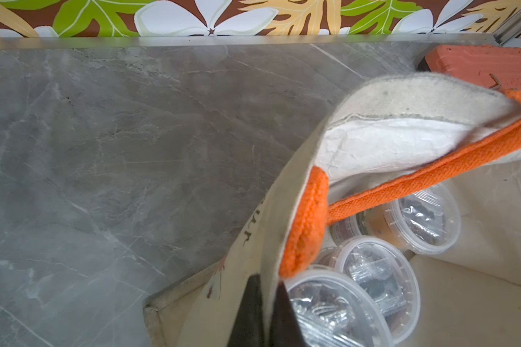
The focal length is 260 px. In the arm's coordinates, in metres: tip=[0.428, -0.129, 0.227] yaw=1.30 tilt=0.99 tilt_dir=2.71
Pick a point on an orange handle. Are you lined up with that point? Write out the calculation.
Orange handle: at (308, 223)
Spot straight below the gripper: (217, 296)
Error right in the picture ≈ 0.009 m
Error up in the picture ≈ 0.018 m
Picture right, in the arm's axes = (cos(yaw), sin(yaw)) = (cos(1.30), sin(1.30)) = (0.267, 0.964)
Picture up, in the arm's axes = (-sin(yaw), cos(yaw)) = (-0.964, 0.267)
Move = error right × picture right + error up × picture up = 0.009 × (0.267, 0.964) + 0.018 × (-0.964, 0.267) = (-0.015, 0.013) m
New position = tip + move = (0.428, -0.129) + (-0.015, 0.013) = (0.413, -0.116) m
Length of the move = √((-0.015)² + 0.013²) = 0.01985 m
Lined up (within 0.02 m)? 0.01985 < 0.02, so yes
